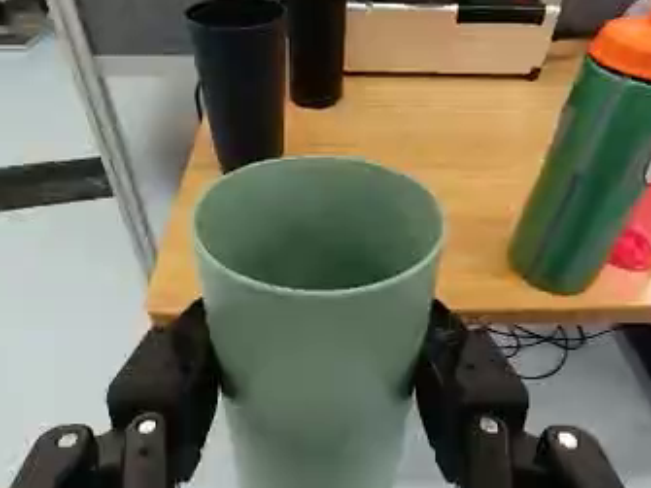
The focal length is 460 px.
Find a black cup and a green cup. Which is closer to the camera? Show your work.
Black cup: at (236, 30), depth ≈ 37.8 cm
Green cup: at (317, 249), depth ≈ 19.2 cm
Depths: 19.2 < 37.8
Closer to the camera: green cup
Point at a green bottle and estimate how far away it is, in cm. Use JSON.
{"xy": [638, 90], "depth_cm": 27.3}
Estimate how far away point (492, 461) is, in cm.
11.3
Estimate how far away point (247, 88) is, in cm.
42.0
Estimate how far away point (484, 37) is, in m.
0.66
